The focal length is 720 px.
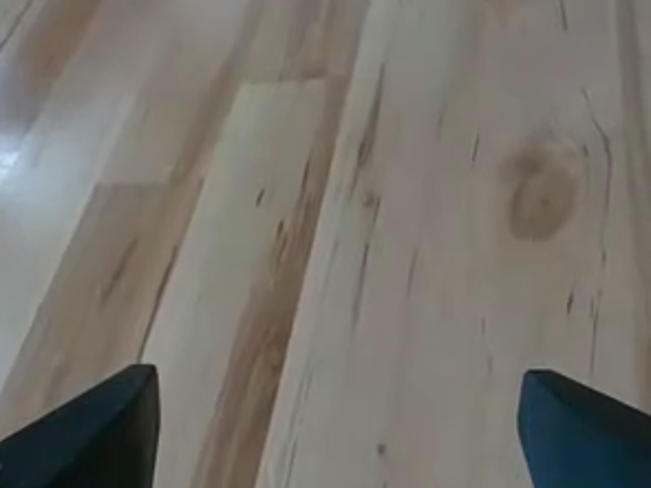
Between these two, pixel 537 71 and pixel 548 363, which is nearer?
pixel 548 363

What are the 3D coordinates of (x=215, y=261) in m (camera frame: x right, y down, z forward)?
(-0.037, 0.006, 0.238)

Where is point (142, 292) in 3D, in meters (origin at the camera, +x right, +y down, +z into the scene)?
(-0.062, 0.016, 0.237)

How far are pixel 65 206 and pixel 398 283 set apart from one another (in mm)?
137

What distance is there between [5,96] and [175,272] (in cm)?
15.4

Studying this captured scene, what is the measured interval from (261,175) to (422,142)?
0.06 metres

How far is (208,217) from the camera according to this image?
0.25m

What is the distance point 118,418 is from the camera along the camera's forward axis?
83 millimetres

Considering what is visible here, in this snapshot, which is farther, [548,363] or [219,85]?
[219,85]

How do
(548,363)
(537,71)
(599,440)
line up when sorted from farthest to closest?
(537,71)
(548,363)
(599,440)

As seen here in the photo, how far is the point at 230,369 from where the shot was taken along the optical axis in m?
0.21

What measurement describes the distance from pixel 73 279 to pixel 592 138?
0.592ft

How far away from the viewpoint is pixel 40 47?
346mm

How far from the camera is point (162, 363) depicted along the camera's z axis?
0.717 feet

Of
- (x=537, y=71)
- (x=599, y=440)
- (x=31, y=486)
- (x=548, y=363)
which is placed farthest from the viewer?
(x=537, y=71)

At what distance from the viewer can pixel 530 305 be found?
7.94 inches

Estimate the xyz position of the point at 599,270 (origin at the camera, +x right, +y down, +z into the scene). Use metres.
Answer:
(0.076, 0.008, 0.204)

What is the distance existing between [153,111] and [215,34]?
1.97 inches

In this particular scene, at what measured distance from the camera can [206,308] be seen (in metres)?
0.23

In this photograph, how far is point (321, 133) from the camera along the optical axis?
0.862 feet

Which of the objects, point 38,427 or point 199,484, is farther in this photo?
point 199,484

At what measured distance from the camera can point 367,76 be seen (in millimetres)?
277

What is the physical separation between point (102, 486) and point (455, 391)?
0.13 meters
